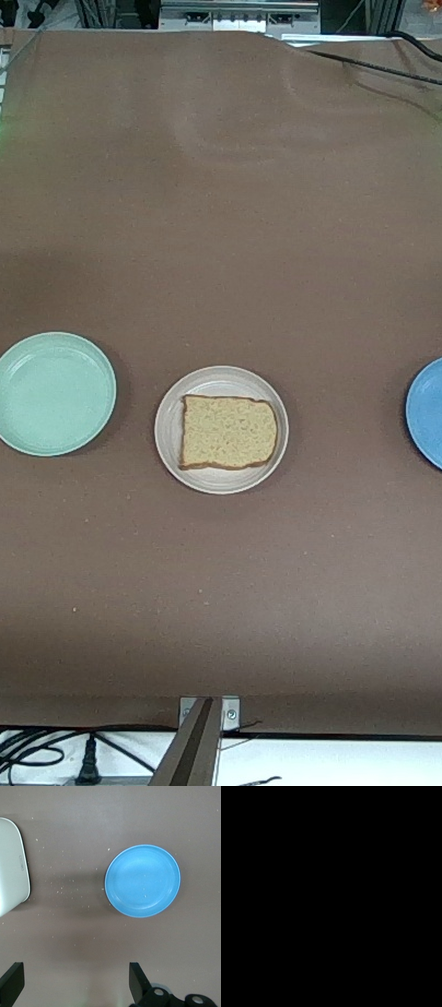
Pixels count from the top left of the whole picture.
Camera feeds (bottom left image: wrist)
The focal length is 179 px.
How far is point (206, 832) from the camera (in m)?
0.45
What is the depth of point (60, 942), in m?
0.58
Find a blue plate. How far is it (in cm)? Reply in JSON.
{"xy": [142, 881], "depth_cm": 49.4}
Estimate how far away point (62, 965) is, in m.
0.61
